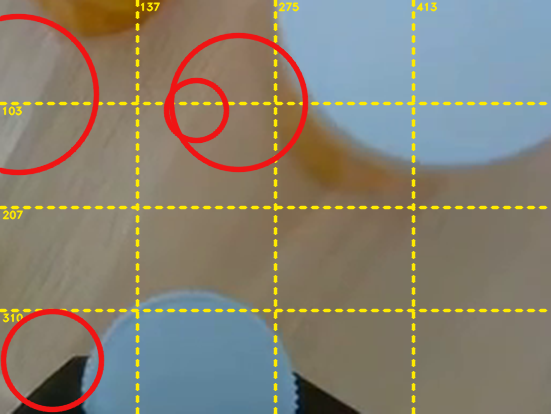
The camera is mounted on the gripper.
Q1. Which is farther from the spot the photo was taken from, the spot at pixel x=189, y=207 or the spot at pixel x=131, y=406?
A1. the spot at pixel x=189, y=207

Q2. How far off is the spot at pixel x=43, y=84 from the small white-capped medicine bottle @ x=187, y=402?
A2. 10.6cm

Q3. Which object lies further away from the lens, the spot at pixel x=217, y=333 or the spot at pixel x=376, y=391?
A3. the spot at pixel x=376, y=391

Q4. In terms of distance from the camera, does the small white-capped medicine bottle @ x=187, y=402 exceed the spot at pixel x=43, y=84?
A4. no

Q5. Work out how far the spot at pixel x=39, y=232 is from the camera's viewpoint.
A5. 16.0cm

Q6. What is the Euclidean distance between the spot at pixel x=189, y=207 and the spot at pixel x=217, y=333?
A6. 8.1cm

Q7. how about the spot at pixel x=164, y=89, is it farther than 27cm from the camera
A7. no

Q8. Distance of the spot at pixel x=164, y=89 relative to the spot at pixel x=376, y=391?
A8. 8.5cm

